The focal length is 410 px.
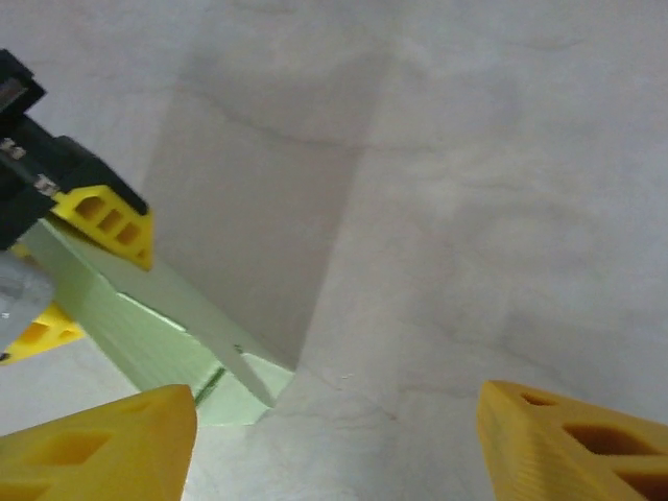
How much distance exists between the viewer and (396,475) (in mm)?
231

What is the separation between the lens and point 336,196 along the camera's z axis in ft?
0.984

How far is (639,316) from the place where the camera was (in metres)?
0.244

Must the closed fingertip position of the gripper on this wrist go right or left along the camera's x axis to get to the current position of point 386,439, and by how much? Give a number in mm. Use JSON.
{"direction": "right", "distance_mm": 32}

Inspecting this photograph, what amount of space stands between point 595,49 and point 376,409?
31.7 cm

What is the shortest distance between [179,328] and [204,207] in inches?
6.36

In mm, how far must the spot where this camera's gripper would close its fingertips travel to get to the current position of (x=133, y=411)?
42

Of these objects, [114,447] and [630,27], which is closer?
[114,447]

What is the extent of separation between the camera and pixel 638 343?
239 mm

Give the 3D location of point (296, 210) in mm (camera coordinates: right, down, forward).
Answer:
(-24, -30, 300)

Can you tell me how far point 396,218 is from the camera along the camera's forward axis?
11.32 inches

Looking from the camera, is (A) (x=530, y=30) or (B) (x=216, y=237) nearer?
(B) (x=216, y=237)

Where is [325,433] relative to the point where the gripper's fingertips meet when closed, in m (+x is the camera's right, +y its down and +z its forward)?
(-0.004, 0.073, 0.151)

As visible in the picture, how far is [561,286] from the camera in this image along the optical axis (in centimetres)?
25.6

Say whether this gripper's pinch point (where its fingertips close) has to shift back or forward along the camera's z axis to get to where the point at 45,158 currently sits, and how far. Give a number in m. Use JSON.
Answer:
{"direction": "forward", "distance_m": 0.047}

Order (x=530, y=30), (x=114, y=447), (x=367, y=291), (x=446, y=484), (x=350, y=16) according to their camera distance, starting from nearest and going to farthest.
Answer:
(x=114, y=447)
(x=446, y=484)
(x=367, y=291)
(x=530, y=30)
(x=350, y=16)

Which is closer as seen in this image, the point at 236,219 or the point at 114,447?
the point at 114,447

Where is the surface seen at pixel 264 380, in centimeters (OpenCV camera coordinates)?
(-3.6, 7.2, 23.1)

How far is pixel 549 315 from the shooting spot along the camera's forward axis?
25.1cm

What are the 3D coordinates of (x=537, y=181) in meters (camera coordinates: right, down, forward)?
(0.144, -0.049, 0.284)

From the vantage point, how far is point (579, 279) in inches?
10.09

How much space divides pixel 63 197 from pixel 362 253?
181 mm

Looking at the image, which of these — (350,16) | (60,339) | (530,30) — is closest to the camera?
(60,339)

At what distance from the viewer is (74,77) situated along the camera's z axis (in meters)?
0.381

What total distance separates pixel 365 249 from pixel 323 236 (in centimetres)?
3.2

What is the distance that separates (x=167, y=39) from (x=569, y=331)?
1.349 ft

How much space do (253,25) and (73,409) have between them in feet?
1.131
